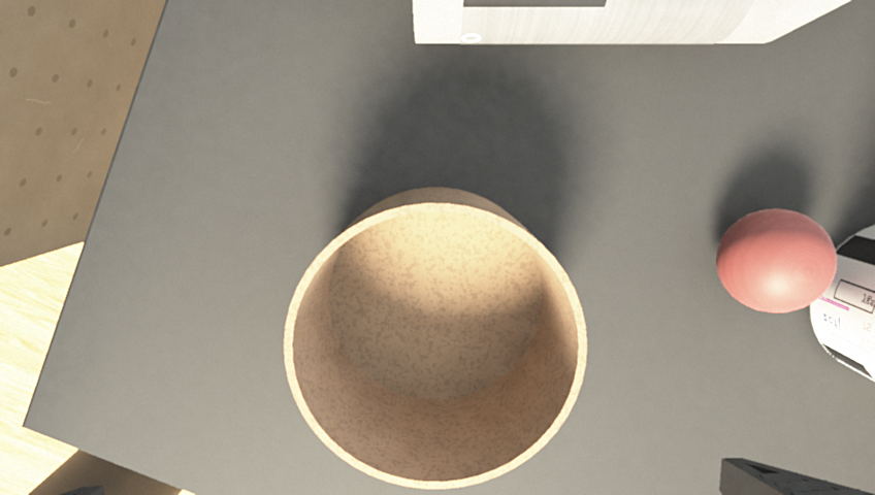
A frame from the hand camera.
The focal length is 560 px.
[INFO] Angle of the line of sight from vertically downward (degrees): 11
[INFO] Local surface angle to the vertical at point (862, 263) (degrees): 0
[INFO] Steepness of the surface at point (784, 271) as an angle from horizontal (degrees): 22
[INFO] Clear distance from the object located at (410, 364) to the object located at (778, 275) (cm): 6.4
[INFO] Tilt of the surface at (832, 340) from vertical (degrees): 0
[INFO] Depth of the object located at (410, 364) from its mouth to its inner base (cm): 5.8
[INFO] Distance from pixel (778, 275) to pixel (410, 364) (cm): 14.5
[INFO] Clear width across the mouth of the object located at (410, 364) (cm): 9.2
